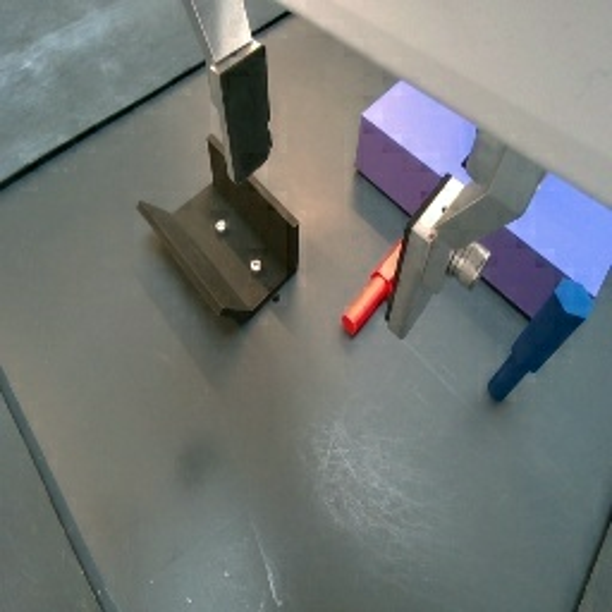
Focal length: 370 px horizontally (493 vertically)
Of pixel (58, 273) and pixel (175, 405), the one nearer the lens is pixel (175, 405).
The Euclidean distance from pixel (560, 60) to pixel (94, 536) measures 30.4 centimetres.
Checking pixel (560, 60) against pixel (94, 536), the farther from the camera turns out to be pixel (94, 536).
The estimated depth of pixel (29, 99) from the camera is 39.6 centimetres.
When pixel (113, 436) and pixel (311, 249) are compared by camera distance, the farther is pixel (311, 249).
